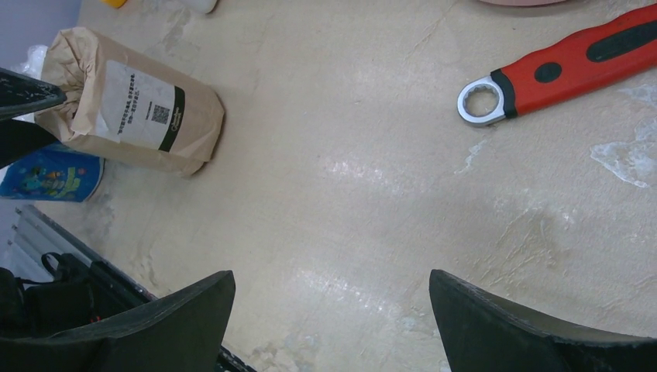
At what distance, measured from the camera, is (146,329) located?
7.7 cm

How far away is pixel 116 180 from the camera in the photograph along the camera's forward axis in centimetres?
45.5

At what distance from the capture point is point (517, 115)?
214mm

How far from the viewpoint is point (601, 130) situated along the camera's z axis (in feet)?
0.647

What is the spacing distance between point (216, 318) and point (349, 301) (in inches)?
6.36

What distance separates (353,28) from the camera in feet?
0.951

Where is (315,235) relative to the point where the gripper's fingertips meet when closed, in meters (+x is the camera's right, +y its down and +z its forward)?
(-0.014, 0.003, 0.143)

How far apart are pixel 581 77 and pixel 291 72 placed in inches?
8.98

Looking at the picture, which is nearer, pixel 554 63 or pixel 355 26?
pixel 554 63

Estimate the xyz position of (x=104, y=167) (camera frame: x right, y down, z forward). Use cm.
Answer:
(-32.7, -3.3, 47.3)

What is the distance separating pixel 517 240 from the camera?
0.214 metres

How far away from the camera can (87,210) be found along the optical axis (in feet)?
1.600

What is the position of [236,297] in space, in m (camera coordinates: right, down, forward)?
(-0.096, 0.104, 0.328)

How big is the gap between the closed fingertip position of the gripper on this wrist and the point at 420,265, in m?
0.117

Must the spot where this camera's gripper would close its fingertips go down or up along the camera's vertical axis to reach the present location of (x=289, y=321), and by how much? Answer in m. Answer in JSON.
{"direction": "down", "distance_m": 0.079}

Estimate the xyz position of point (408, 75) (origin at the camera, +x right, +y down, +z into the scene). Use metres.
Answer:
(0.058, -0.089, 0.261)

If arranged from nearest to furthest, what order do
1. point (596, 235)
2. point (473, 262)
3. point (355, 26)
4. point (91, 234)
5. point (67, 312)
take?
point (596, 235), point (473, 262), point (355, 26), point (67, 312), point (91, 234)

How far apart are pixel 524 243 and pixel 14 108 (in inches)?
14.22

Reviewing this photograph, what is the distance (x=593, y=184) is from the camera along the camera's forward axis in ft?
0.646

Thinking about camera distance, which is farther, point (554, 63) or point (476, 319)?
point (554, 63)

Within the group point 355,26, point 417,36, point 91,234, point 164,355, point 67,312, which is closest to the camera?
point 164,355

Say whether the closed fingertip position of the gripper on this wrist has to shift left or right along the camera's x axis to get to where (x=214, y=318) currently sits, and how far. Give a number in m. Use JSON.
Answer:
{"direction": "left", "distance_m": 0.041}

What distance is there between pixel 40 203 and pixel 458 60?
688 millimetres

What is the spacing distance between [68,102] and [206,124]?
0.378 ft

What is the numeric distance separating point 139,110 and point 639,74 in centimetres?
34.9

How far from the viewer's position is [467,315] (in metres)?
0.104
